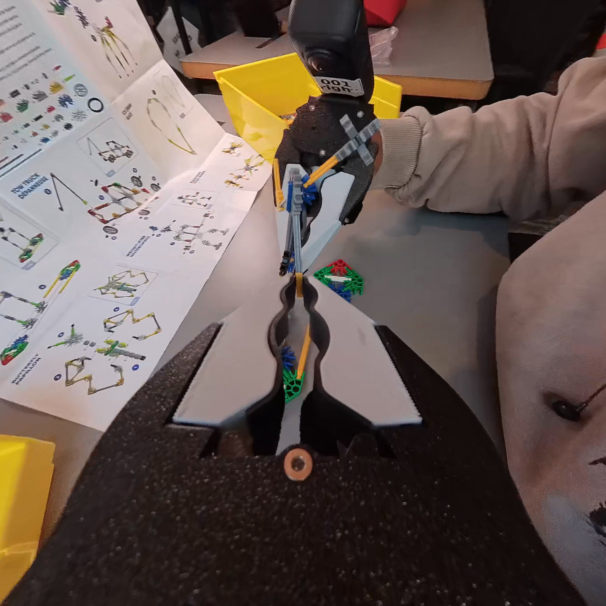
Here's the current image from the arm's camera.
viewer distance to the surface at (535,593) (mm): 38
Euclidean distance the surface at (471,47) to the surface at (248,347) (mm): 950
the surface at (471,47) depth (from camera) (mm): 630
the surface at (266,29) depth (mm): 805
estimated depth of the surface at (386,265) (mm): 332
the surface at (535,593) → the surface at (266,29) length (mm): 1199
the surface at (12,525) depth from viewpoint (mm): 163
